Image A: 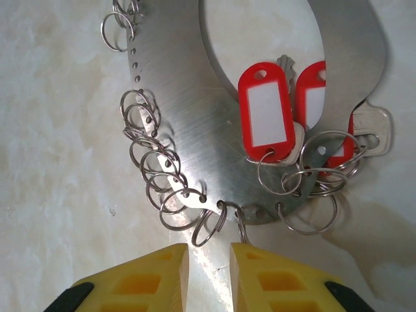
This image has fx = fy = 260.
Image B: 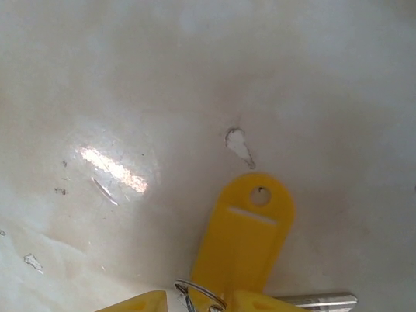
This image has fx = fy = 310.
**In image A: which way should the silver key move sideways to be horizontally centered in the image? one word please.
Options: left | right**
left

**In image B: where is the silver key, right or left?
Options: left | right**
right

